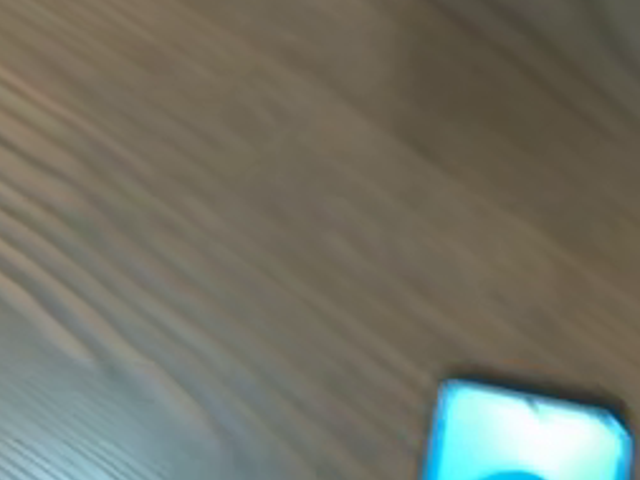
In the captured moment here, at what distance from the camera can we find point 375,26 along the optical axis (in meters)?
0.335

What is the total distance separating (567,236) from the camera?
13.02 inches

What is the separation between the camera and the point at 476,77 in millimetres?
334

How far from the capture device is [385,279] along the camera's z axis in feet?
1.077

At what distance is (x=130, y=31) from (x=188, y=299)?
112 mm

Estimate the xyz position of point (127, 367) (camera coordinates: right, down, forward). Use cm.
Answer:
(-7.4, 4.9, 32.4)

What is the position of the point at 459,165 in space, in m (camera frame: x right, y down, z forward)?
(0.056, -0.031, 0.332)

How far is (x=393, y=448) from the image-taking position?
324mm

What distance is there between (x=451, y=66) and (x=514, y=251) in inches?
3.12

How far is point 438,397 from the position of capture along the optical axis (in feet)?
1.068

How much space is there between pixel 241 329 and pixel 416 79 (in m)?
0.123

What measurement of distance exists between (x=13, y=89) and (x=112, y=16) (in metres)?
0.050

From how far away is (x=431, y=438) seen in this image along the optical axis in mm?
321

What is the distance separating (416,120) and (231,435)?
5.67 inches

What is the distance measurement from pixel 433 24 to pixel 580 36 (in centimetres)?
6.2

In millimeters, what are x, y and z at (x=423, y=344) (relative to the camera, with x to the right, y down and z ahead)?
(41, 40, 327)

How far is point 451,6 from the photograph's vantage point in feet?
1.102

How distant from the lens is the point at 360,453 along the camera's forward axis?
32.4 cm
